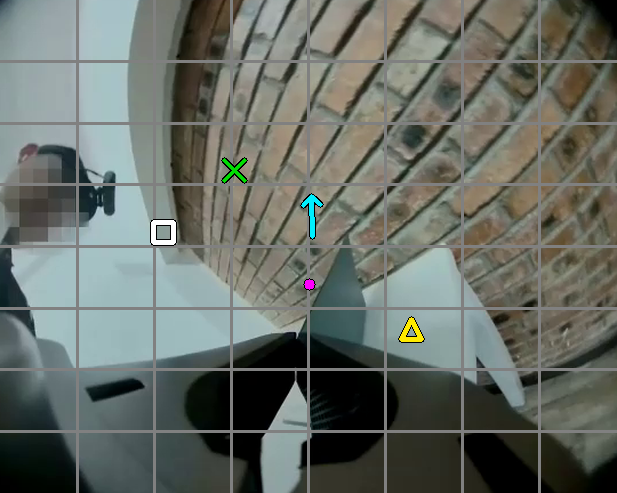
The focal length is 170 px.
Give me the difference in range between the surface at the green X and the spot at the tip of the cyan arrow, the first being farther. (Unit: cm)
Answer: 5.1 centimeters.
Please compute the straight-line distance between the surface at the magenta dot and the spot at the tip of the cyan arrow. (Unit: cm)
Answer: 25.7 centimeters.
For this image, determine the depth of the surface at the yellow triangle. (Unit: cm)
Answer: 19.4 centimeters.
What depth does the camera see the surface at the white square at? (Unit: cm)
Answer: 59.6 centimeters.
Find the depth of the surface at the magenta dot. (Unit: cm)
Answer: 48.2 centimeters.
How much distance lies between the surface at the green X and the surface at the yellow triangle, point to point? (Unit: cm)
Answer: 46.2 centimeters.
